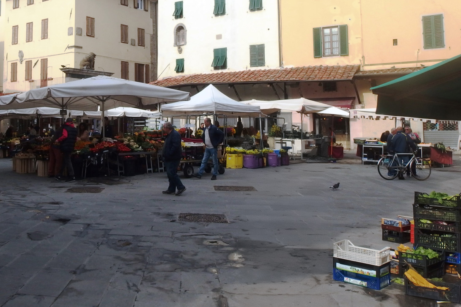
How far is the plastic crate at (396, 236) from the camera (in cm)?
530.1
